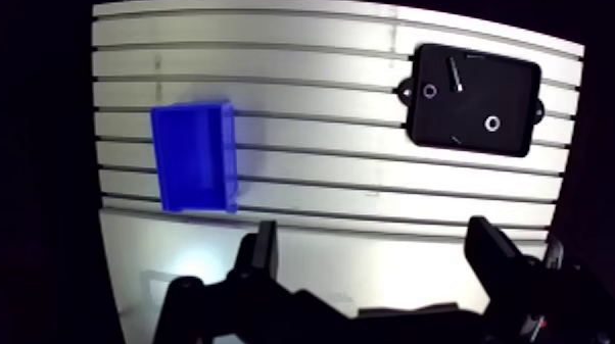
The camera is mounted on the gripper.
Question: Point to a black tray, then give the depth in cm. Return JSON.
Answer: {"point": [485, 83], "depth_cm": 52.9}

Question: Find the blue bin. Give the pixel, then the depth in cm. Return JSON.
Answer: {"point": [194, 155], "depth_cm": 58.5}

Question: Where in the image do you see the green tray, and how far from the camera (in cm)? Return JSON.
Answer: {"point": null, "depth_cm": null}

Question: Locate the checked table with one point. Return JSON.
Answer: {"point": null}

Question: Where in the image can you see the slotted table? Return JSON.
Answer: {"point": [323, 119]}

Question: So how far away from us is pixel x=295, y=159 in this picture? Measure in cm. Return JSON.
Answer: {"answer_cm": 58.4}

